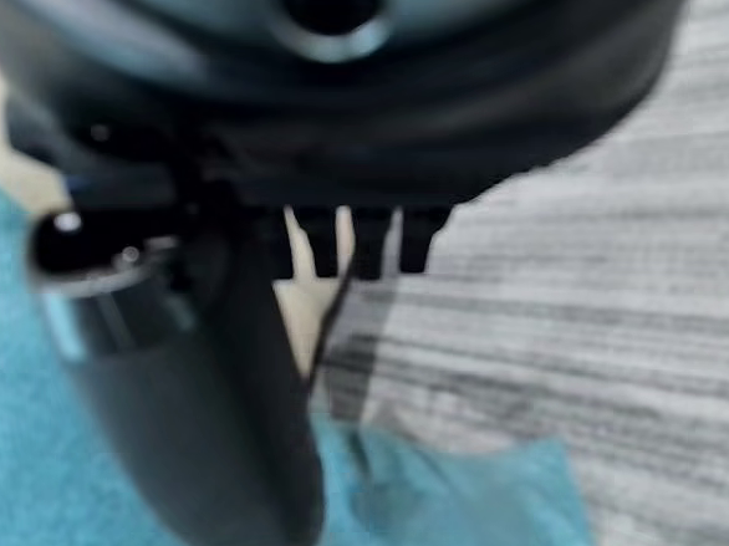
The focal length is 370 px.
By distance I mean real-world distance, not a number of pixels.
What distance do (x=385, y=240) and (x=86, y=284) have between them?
7.4cm

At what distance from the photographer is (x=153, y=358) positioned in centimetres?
6.2

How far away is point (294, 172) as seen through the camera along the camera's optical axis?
6.5 cm

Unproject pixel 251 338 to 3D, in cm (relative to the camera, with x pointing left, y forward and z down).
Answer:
(2.3, 7.5, 1.3)

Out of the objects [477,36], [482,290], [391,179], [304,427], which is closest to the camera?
[477,36]

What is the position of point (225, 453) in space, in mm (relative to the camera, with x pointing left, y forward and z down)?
(29, 78, 38)

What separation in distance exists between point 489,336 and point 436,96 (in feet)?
1.20

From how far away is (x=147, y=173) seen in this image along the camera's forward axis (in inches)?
2.22

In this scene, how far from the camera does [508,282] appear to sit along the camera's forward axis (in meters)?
0.40

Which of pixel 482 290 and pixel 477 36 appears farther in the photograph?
pixel 482 290

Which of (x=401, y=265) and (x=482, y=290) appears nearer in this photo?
(x=401, y=265)

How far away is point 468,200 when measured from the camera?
0.07m

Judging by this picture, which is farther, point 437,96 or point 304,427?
point 304,427

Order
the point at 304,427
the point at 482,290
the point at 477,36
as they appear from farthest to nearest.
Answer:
the point at 482,290, the point at 304,427, the point at 477,36

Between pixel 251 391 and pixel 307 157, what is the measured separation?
0.157 ft

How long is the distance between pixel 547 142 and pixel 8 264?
199mm

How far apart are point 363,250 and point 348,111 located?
66 millimetres

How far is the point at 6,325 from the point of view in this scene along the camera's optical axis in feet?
0.49

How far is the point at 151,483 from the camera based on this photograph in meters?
0.08

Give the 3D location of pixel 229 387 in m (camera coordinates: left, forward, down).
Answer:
(0.026, 0.072, 0.022)

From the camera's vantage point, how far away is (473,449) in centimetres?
34.0

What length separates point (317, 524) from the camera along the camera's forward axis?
108mm

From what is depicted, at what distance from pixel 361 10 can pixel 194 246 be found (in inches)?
1.74
